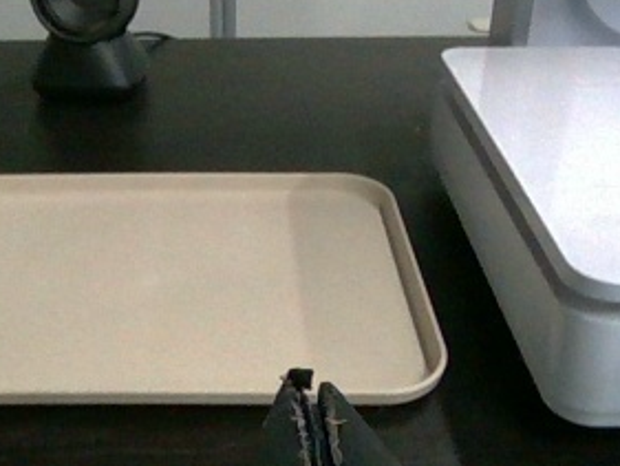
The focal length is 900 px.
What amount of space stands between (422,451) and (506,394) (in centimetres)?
5.9

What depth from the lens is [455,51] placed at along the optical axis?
591 millimetres

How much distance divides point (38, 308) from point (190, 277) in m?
0.087

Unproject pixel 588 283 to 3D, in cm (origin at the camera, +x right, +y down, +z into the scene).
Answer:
(11.1, 2.0, 37.0)

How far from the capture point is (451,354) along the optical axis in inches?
18.01

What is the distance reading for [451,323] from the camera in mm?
480

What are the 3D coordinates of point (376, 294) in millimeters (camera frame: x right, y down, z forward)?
(36, 34, 497)

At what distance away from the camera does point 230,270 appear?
1.691 feet

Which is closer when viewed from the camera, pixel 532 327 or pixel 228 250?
pixel 532 327

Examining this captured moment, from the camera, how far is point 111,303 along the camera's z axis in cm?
48.5

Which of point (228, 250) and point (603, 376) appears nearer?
point (603, 376)

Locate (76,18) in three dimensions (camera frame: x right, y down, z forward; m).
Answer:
(-0.192, -0.177, 0.709)

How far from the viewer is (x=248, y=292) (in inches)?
19.53

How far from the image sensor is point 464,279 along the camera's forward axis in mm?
517

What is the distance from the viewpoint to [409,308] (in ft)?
1.601

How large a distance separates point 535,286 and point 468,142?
13.4cm

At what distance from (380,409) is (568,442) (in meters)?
0.083

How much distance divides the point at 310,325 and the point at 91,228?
0.549 ft

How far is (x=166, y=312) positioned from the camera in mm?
480
